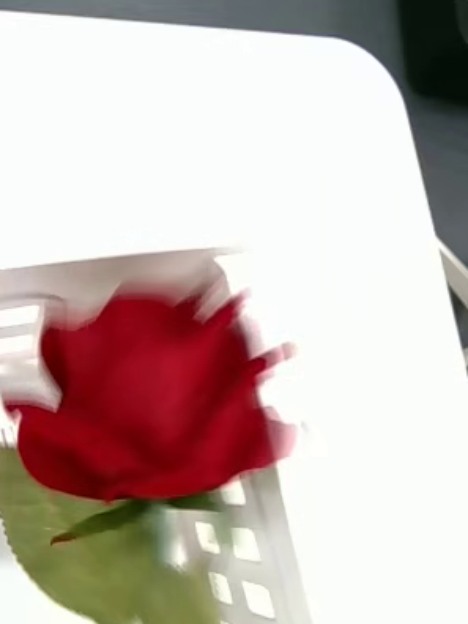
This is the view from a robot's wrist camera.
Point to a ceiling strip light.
not visible
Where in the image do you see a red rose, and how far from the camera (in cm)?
(152, 405), 26 cm
